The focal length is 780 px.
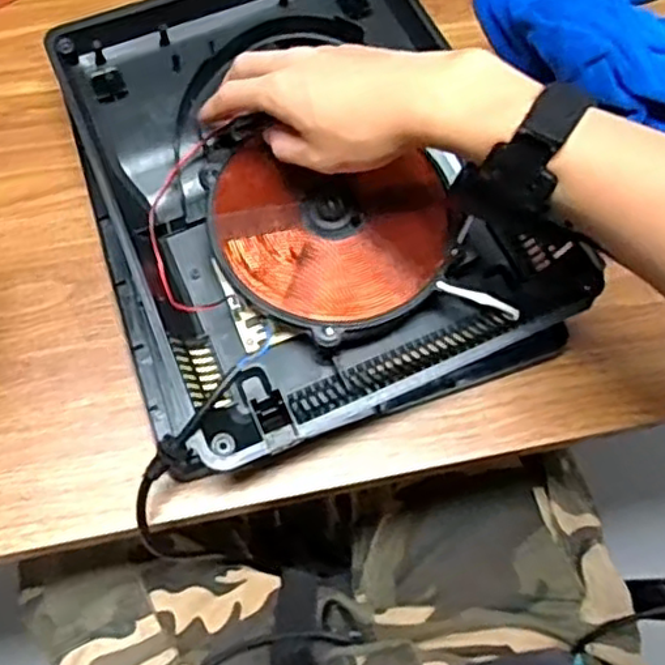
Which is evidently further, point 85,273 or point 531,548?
point 531,548

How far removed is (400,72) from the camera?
409mm

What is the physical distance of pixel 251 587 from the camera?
0.671 metres

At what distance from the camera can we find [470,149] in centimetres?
39.5

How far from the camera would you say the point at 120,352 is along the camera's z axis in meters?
0.512

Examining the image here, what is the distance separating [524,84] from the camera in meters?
0.392

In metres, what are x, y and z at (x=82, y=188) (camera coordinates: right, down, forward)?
(-0.182, -0.104, 0.549)

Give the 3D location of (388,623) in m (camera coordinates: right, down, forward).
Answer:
(0.042, 0.226, 0.665)

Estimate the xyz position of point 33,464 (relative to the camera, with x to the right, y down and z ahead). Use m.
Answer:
(-0.187, 0.081, 0.491)

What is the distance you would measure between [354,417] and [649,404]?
0.197 meters

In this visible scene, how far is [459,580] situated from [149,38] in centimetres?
48.7

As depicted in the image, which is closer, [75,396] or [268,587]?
[75,396]

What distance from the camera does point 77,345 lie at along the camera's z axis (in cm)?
51.6

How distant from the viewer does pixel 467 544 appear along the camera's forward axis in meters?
0.659

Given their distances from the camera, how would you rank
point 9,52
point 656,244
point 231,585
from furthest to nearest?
point 231,585, point 9,52, point 656,244

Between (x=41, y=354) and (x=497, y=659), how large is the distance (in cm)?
39.8

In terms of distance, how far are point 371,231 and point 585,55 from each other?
0.671ft

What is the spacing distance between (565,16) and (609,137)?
213 millimetres

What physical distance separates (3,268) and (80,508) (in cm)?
17.4

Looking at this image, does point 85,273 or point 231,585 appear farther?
point 231,585

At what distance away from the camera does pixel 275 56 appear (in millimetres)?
452

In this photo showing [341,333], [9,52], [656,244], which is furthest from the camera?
[9,52]

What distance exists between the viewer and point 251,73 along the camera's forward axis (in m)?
0.459
